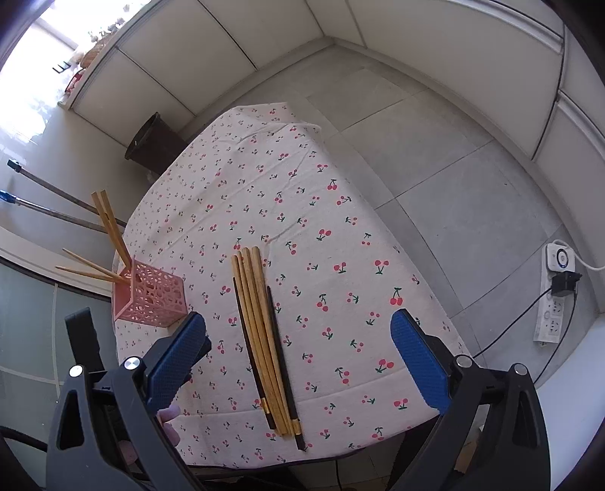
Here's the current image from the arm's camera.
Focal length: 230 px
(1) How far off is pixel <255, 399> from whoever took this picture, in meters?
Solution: 0.233 meters
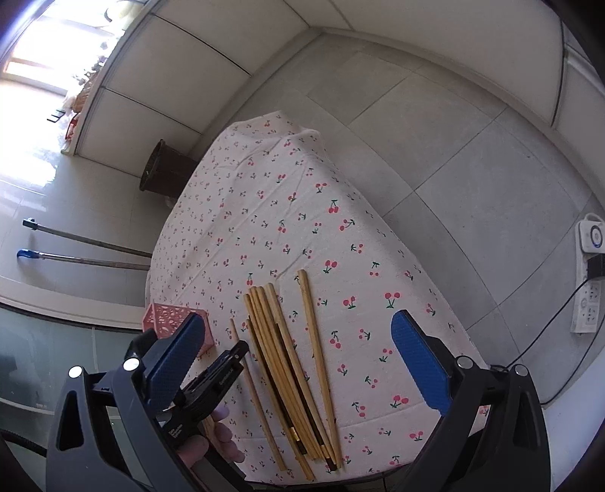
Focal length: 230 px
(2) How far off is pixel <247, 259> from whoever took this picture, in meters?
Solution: 0.329 meters
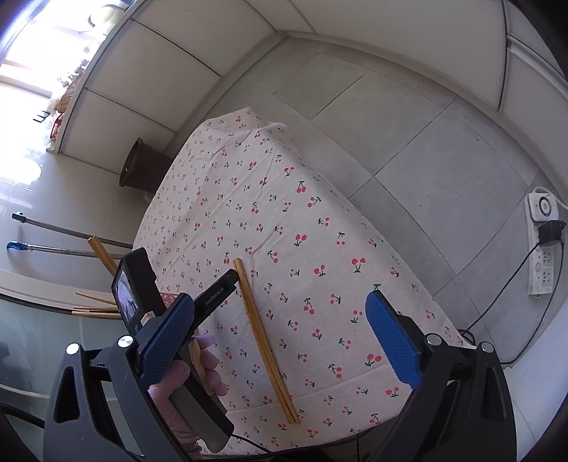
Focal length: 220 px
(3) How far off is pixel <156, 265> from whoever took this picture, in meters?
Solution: 0.460 meters
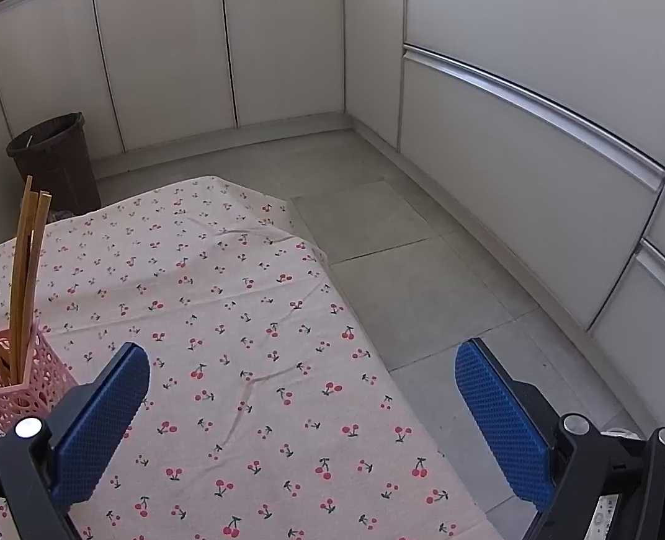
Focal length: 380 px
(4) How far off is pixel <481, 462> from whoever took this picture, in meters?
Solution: 0.513 meters
